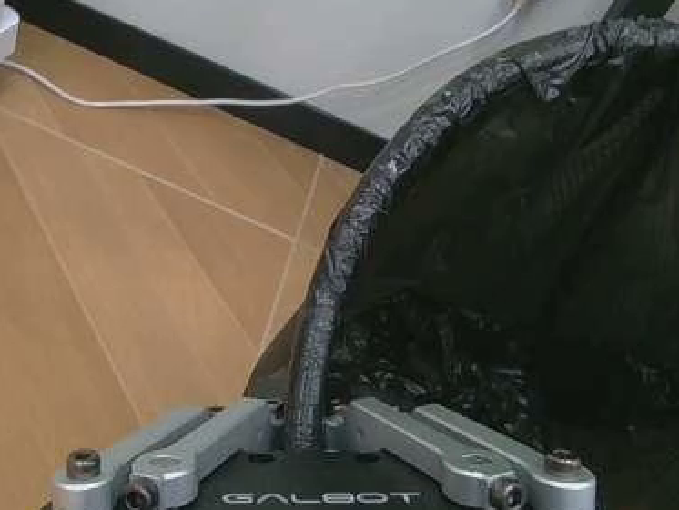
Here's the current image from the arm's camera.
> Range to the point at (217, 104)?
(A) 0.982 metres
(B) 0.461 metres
(A)
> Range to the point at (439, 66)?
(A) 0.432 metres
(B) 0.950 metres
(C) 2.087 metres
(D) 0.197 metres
(B)
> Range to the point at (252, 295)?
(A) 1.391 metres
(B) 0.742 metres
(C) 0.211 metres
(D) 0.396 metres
(B)
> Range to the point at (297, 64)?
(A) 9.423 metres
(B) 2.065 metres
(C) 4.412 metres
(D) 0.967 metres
(D)
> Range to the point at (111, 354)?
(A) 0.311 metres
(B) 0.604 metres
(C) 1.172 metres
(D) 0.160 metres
(B)
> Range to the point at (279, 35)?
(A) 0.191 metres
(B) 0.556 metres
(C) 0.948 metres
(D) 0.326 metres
(C)
